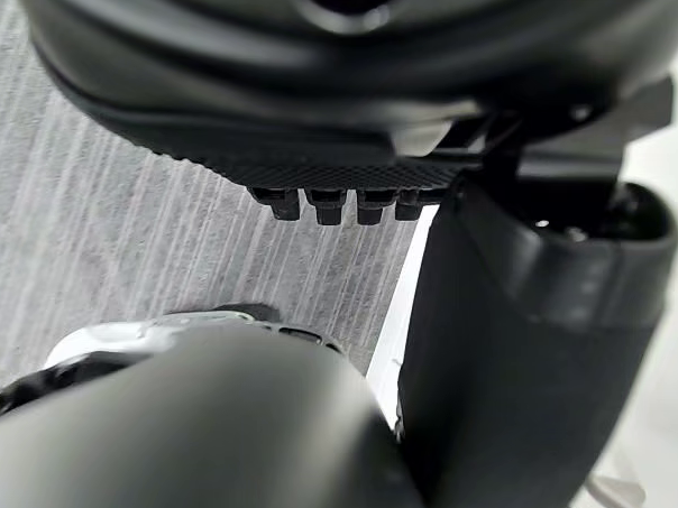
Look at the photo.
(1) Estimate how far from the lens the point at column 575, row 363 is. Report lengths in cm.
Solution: 4.2 centimeters
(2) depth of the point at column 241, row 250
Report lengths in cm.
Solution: 58.4 centimeters
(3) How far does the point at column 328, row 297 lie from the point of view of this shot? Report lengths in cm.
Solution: 60.4 centimeters
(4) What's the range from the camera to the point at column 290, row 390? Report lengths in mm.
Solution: 69 millimeters
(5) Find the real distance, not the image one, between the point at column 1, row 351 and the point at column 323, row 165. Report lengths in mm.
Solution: 735 millimeters
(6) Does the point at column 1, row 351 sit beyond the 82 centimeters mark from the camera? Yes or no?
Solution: No
